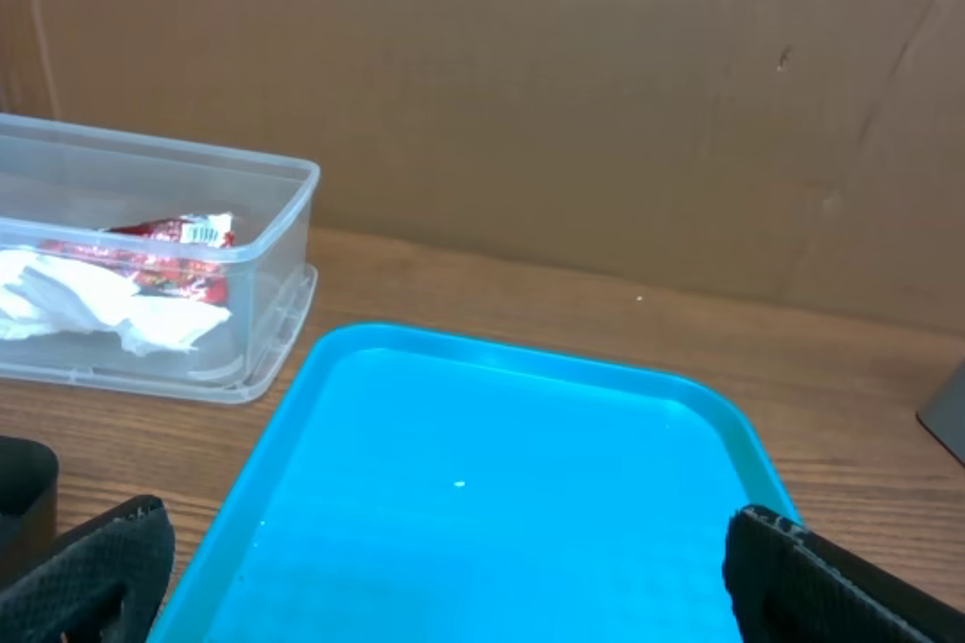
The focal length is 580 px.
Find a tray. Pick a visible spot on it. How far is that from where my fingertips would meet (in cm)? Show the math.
Where the fingertips would meet: at (447, 528), depth ≈ 9.5 cm
Tray: at (492, 490), depth ≈ 32.7 cm
Forward = object depth - fingertip depth = 32.7 - 9.5 = 23.2 cm
Right of the fingertips ≈ 2.3 cm
Down from the fingertips ≈ 6.0 cm
Distance = √(forward² + right² + down²) = √(23.2² + 2.3² + 6.0²) = 24.1 cm
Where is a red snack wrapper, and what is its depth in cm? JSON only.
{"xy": [170, 275], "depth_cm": 32.0}
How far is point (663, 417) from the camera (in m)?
0.410
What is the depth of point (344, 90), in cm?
54.1
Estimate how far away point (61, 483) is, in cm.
29.0
